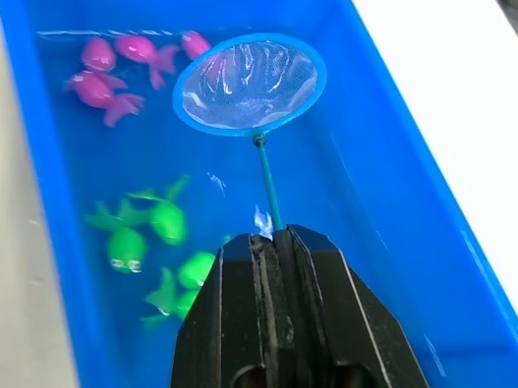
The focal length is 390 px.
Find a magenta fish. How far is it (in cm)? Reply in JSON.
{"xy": [97, 55], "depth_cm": 22.1}
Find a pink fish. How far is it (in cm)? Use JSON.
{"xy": [137, 48], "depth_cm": 23.3}
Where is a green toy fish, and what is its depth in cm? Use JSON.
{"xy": [126, 244], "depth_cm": 19.1}
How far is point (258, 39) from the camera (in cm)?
19.5
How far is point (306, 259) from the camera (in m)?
0.073
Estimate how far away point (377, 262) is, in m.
0.243
